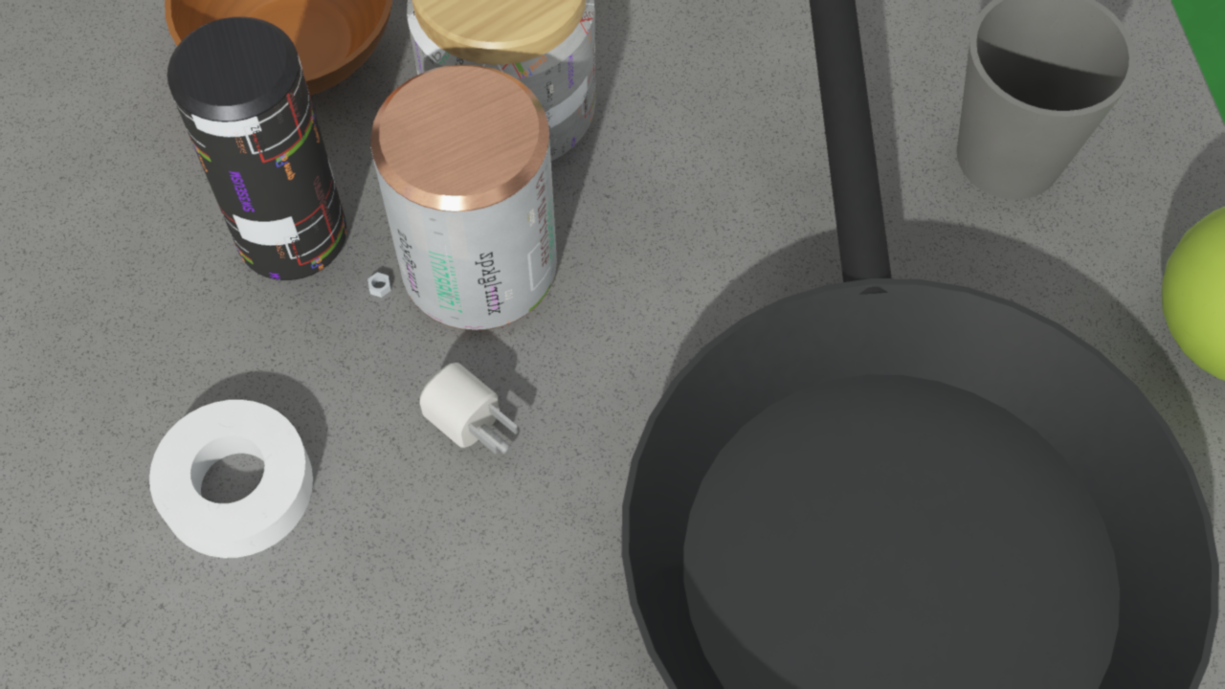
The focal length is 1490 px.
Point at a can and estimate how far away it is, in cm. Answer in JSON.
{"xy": [259, 144], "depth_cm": 61.1}
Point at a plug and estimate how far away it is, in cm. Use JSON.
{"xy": [464, 409], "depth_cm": 64.4}
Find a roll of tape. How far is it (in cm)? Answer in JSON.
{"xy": [218, 441], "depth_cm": 65.3}
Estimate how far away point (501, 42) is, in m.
0.654
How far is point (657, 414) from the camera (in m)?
0.627
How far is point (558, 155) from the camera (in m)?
0.734
